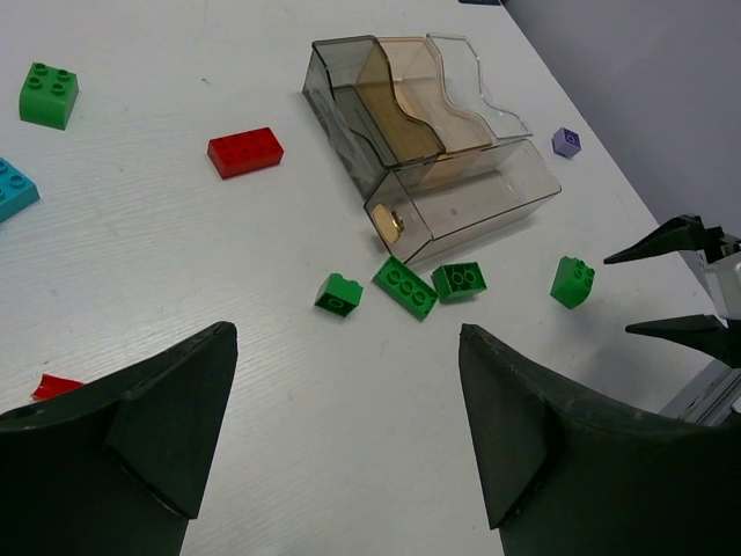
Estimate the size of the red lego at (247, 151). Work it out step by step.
Actual size ~ 6.5 cm
Edge pixels: (212, 160), (278, 144)
Apparent size = sqrt((278 - 212)**2 + (160 - 144)**2) = 68 px
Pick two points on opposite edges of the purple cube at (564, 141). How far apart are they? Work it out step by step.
Actual size ~ 4.3 cm
Edge pixels: (554, 137), (581, 150)
Apparent size = sqrt((581 - 554)**2 + (150 - 137)**2) = 30 px
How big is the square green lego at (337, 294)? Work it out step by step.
Actual size ~ 3.6 cm
Edge pixels: (321, 286), (358, 304)
Apparent size = sqrt((358 - 321)**2 + (304 - 286)**2) = 41 px
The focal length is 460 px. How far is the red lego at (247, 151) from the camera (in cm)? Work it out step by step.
Distance = focal length * actual size / apparent size = 460 * 6.5 / 68 = 44.0 cm
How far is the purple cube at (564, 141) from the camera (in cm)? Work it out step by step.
Distance = focal length * actual size / apparent size = 460 * 4.3 / 30 = 65.9 cm
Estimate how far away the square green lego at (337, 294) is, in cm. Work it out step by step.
Distance = focal length * actual size / apparent size = 460 * 3.6 / 41 = 40.4 cm
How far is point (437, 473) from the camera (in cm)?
39.0
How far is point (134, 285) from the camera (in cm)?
35.3
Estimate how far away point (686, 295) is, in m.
0.65
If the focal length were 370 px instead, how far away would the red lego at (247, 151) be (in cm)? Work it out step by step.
Distance = focal length * actual size / apparent size = 370 * 6.5 / 68 = 35.4 cm
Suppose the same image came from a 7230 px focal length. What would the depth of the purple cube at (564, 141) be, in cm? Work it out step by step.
Distance = focal length * actual size / apparent size = 7230 * 4.3 / 30 = 1036.3 cm
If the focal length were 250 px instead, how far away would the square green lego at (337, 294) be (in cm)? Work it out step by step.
Distance = focal length * actual size / apparent size = 250 * 3.6 / 41 = 22.0 cm
